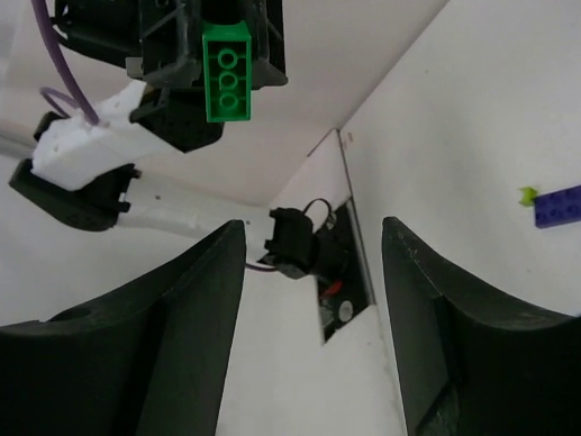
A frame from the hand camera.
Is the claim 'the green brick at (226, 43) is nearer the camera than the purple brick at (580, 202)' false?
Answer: No
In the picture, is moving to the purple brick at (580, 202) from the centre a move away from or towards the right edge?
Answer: Towards
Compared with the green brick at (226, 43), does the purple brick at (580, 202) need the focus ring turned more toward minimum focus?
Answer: No
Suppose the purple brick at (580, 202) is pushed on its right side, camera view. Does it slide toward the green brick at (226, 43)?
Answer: Yes
